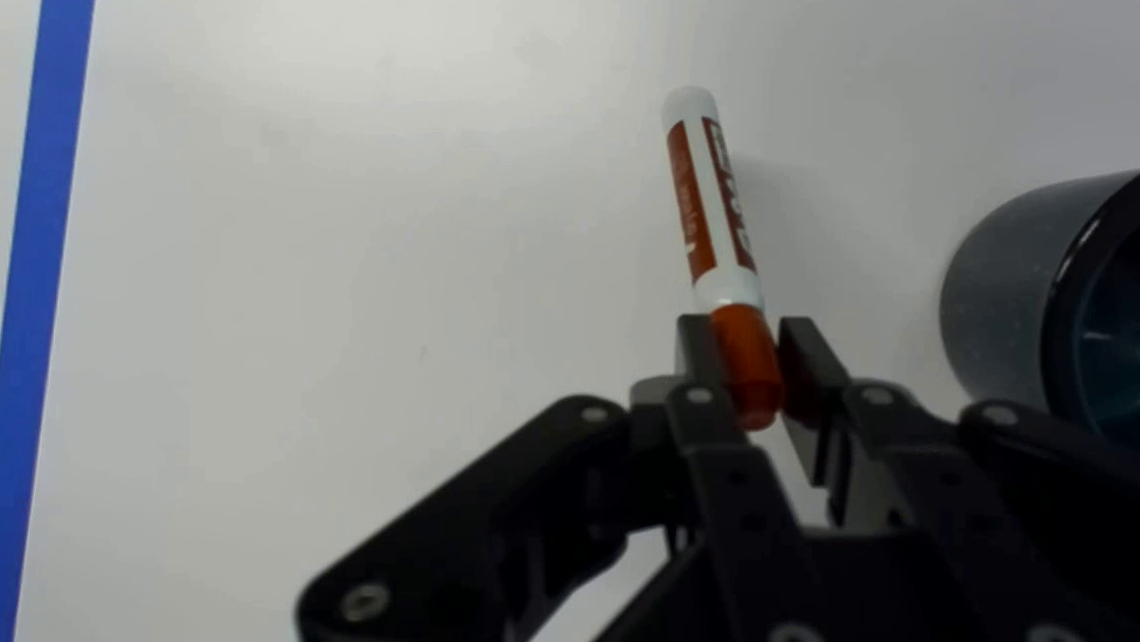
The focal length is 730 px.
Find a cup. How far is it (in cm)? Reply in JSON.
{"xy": [1002, 292], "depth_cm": 21.8}
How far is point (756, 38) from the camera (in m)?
0.280
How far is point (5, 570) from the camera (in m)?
0.328
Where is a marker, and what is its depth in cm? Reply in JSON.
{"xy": [709, 194], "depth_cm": 19.8}
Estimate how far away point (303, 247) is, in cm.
30.3
